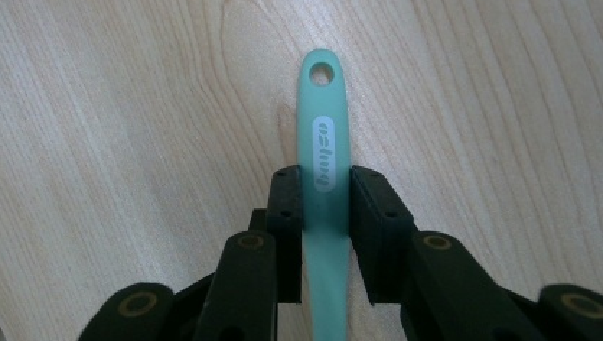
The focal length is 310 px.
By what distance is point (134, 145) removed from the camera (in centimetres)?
11.0

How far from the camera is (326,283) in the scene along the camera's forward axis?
91 mm

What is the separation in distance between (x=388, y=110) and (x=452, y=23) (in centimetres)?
3.7

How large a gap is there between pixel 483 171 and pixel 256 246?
8.7 centimetres

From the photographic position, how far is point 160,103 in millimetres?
109

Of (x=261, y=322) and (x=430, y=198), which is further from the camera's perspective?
(x=430, y=198)

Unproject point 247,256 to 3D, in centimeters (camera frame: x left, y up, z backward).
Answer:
(1.1, -1.7, -6.3)

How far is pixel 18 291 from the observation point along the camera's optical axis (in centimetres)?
11.3

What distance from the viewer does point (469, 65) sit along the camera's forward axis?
4.26 inches

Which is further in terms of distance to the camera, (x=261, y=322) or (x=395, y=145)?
(x=395, y=145)

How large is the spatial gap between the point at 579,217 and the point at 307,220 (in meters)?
0.099

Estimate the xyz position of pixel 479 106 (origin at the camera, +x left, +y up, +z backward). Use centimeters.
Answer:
(-6.2, 2.2, -10.9)

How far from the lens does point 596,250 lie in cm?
11.1

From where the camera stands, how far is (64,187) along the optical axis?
11.1cm

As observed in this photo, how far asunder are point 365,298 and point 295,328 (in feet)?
0.085

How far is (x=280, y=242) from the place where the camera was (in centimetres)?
7.1

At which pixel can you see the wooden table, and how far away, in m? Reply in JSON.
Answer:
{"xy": [124, 129], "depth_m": 0.110}
